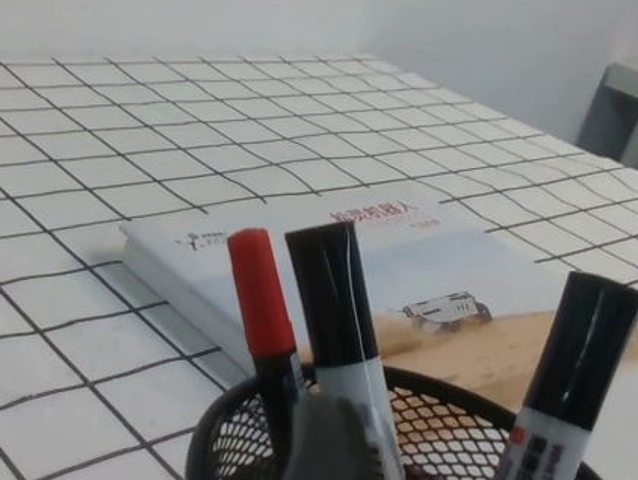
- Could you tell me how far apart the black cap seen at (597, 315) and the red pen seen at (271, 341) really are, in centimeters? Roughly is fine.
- about 6 cm
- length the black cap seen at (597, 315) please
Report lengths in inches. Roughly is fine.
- about 1 in
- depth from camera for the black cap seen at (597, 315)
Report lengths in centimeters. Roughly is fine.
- about 18 cm
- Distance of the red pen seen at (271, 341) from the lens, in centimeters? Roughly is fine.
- about 19 cm
